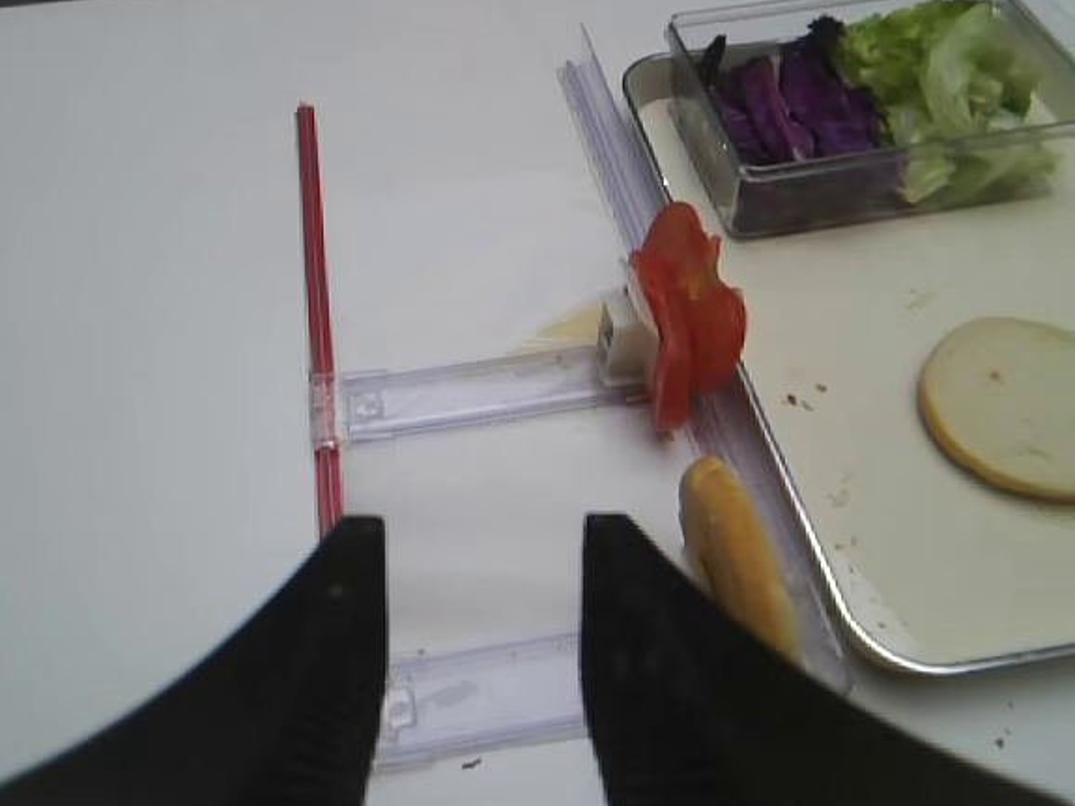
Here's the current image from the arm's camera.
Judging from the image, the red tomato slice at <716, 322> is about 43mm long.
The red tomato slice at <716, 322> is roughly 21mm across.
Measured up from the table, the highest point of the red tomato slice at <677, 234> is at 57mm.
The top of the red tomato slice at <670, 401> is 53mm above the table.
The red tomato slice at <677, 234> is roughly 23mm across.
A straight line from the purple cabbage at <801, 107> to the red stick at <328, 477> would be 320mm long.
